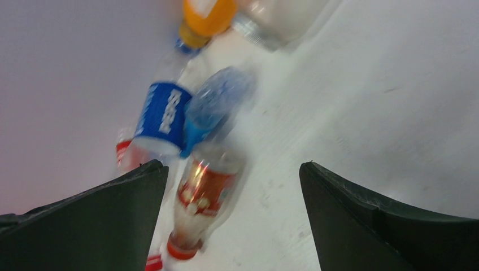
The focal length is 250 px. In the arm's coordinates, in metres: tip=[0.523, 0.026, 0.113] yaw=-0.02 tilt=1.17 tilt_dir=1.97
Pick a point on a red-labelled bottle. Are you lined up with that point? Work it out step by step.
Red-labelled bottle: at (201, 193)
Spot straight below the gripper: (313, 165)
Offset right in the picture ≈ -0.102 m
Offset up in the picture ≈ -0.029 m
Picture right, in the arm's axes = (cos(yaw), sin(yaw)) = (cos(-0.02), sin(-0.02)) = (1.000, -0.020)
Picture up, in the arm's axes = (-sin(yaw), cos(yaw)) = (0.020, 1.000)
Move = offset right × picture right + offset up × picture up = -0.102 × (1.000, -0.020) + (-0.029) × (0.020, 1.000) = (-0.103, -0.027) m
New position = tip + move = (0.523, 0.026) + (-0.103, -0.027) = (0.420, -0.001) m
Distance to move = √((-0.103)² + (-0.027)²) = 0.106 m
Lined up (within 0.02 m)? 0.106 ≥ 0.02, so no
